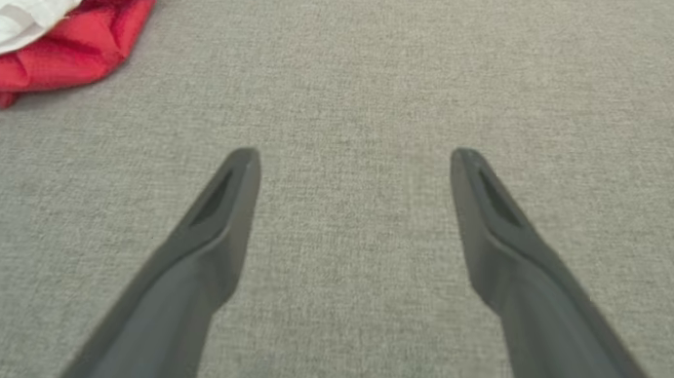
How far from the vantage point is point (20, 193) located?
0.197m

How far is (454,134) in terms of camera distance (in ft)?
0.701

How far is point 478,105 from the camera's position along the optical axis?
0.742 ft

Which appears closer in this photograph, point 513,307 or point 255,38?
point 513,307

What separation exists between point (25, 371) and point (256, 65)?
0.163 metres

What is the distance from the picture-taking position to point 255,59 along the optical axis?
25.0cm

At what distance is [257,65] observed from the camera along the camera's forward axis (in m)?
0.246

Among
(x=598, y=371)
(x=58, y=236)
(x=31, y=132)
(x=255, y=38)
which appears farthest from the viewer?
(x=255, y=38)

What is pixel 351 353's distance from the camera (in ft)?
0.528

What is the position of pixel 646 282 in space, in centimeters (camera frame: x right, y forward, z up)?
(11.1, 17.2, -3.3)

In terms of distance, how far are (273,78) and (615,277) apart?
173 mm

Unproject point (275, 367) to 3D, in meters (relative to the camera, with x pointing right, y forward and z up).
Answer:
(-0.019, 0.159, -0.057)

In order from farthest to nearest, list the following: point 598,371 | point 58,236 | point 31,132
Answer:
point 31,132
point 58,236
point 598,371

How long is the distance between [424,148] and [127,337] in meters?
0.165

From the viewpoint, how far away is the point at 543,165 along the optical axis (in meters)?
0.203

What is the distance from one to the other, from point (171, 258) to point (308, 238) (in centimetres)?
11.0

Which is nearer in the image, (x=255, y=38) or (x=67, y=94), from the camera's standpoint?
(x=67, y=94)

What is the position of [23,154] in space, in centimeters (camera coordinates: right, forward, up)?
(-13.9, 20.9, 1.5)

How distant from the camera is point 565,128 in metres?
0.217

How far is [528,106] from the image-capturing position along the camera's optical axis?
0.225m

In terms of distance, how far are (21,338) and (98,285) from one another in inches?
1.09

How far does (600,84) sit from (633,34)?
0.205 feet
